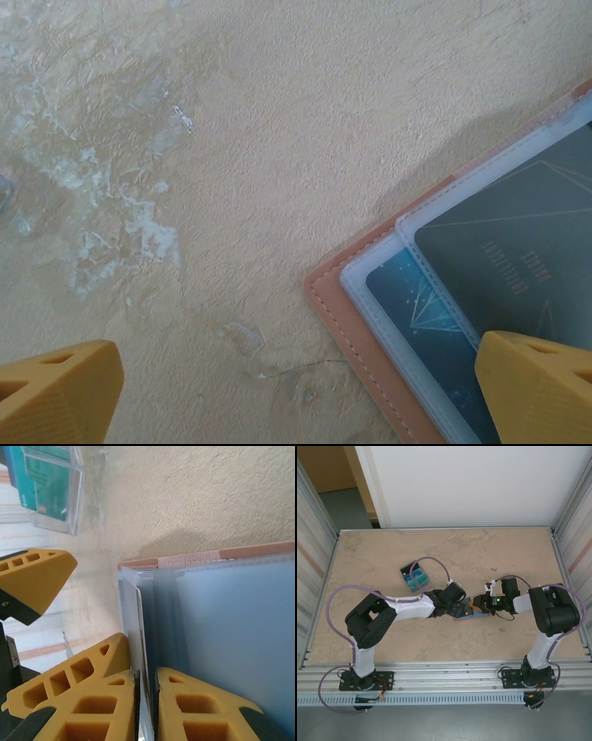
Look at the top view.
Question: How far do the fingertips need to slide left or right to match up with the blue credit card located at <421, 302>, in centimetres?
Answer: Estimate: 3 centimetres to the right.

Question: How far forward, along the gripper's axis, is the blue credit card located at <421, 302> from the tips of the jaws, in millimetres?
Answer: About 10 millimetres.

